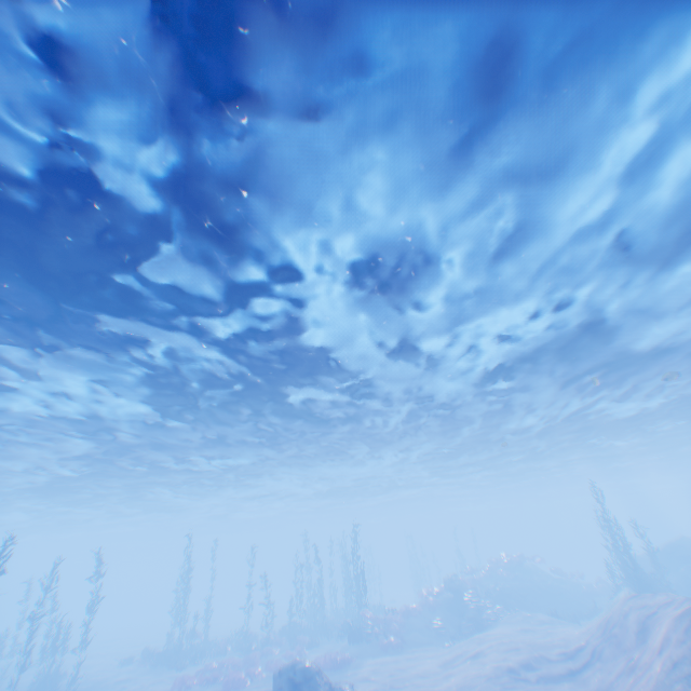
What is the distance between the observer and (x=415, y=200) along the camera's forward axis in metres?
8.38

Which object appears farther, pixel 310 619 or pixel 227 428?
pixel 310 619

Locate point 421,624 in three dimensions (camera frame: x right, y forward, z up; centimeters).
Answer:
(566, 2570, -2076)

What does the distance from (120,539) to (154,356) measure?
255 feet

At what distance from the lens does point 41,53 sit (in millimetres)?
5496

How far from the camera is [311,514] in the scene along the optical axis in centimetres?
6125

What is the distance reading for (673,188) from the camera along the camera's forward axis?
8734mm

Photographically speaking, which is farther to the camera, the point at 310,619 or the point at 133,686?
the point at 310,619

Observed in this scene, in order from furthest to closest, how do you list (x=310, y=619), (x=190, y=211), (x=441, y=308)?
(x=310, y=619) → (x=441, y=308) → (x=190, y=211)

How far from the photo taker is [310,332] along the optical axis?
1278 centimetres

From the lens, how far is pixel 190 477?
30.4m

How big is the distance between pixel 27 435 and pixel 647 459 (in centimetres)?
6015

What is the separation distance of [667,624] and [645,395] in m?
15.3

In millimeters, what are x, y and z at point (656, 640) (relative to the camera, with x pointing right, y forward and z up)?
(10044, 11141, -9522)

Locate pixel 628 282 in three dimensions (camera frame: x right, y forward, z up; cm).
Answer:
(974, 1188, 217)

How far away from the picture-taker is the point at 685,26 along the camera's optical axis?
5.91 metres

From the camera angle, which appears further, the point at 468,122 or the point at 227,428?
the point at 227,428

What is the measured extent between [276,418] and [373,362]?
7842mm

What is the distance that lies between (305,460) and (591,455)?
31.1 m

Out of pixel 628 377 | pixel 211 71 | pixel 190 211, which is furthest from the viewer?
pixel 628 377

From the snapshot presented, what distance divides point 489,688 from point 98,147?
2189 centimetres

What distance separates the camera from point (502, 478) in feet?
150

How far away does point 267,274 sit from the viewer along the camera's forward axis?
33.1 ft
